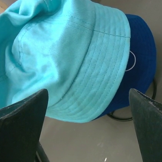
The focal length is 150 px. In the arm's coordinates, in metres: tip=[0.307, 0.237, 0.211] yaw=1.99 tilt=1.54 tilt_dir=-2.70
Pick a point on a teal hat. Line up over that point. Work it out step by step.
Teal hat: pixel (58, 51)
Where the gripper would land: (152, 134)
Gap right in the image ≈ -0.019 m
Gap up in the image ≈ 0.043 m
Image right, in the arm's axes = (cos(yaw), sin(yaw)) = (cos(1.99), sin(1.99)) = (-0.407, 0.913)
Image up, in the arm's axes = (-sin(yaw), cos(yaw)) = (-0.913, -0.407)
Move = gap right × image right + gap up × image up = -0.019 × (-0.407, 0.913) + 0.043 × (-0.913, -0.407) = (-0.032, -0.035) m
New position = tip + move = (0.307, 0.237) + (-0.032, -0.035) = (0.275, 0.202) m
Distance to move = √((-0.032)² + (-0.035)²) = 0.047 m
Lined up already (within 0.02 m)? 0.047 ≥ 0.02, so no
